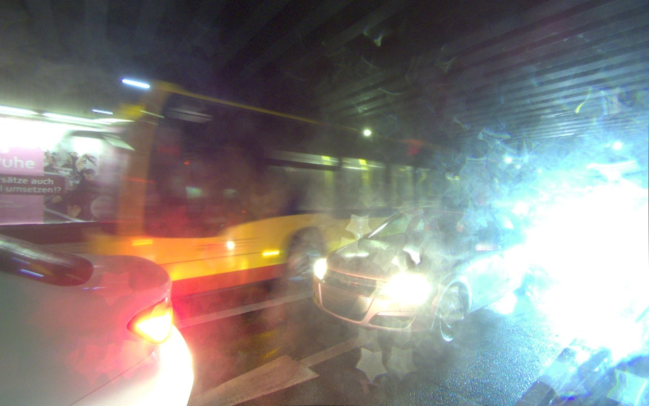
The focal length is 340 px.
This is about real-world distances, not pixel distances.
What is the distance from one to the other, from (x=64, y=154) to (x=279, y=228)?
23.4ft

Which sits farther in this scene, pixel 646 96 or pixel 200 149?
pixel 646 96

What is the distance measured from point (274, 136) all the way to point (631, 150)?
79.5m

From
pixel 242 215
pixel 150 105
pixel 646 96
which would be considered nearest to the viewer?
pixel 150 105

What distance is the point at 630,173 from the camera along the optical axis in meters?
58.3

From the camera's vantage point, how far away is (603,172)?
233 feet

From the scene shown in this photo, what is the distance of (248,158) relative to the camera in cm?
505

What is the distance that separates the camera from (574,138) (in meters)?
20.5

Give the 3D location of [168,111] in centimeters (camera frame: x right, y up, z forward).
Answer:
(-187, 103, 412)

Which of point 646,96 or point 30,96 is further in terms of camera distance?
point 646,96

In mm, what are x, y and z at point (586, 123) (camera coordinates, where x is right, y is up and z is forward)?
(13475, 3661, 16982)

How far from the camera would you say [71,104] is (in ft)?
29.2

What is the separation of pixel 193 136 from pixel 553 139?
23820mm

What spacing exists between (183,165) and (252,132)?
1.15 m

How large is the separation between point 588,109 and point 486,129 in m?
5.07

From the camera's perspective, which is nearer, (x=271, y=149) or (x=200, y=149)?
(x=200, y=149)

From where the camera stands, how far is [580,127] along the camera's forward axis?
17539 mm

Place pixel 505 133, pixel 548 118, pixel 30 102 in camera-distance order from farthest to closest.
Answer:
pixel 505 133, pixel 548 118, pixel 30 102

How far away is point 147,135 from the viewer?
13.2ft

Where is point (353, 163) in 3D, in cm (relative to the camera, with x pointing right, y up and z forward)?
(79, 81, 784)

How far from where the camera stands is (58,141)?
8619mm

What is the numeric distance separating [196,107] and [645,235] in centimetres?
1874

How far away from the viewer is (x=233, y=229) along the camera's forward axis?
4.76 m
